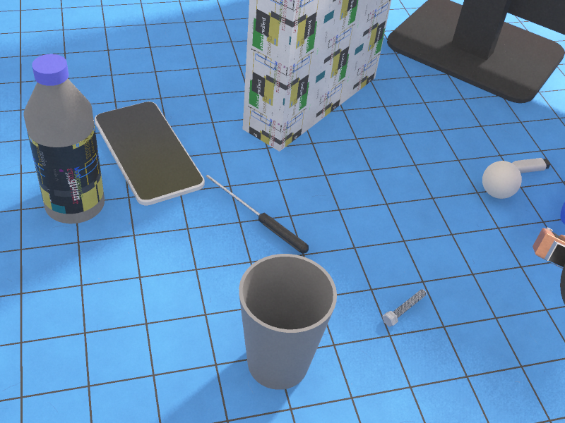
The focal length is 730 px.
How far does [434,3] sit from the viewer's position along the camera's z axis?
110.6 centimetres

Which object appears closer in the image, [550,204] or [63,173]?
[63,173]

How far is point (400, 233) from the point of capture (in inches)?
30.93

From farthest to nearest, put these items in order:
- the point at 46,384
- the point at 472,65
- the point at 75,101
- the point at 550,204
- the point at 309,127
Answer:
the point at 472,65 → the point at 309,127 → the point at 550,204 → the point at 75,101 → the point at 46,384

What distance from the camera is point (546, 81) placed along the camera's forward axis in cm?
100.5

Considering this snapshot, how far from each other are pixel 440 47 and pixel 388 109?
160mm

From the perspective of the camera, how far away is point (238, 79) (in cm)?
95.2

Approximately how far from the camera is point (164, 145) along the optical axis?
0.840 meters

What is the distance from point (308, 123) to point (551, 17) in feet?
1.170

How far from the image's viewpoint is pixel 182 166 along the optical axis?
0.819 m

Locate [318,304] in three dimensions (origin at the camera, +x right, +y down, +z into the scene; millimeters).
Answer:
(31, 80, 623)

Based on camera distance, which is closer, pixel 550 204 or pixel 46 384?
pixel 46 384

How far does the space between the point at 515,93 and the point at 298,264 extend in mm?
498

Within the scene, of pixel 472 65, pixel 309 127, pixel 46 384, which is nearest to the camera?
pixel 46 384

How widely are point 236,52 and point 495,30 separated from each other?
349mm

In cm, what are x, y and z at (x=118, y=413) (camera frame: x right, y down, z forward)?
(-13.9, 17.1, 61.7)

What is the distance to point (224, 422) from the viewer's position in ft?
2.030

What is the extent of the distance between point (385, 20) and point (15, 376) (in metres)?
0.593

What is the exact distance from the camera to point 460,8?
1.102 metres

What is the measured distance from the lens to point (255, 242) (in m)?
0.760

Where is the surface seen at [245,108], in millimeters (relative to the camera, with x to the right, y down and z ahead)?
(-44, -121, 857)

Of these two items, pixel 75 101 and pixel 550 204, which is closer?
pixel 75 101

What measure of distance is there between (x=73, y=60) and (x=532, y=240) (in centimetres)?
61.2
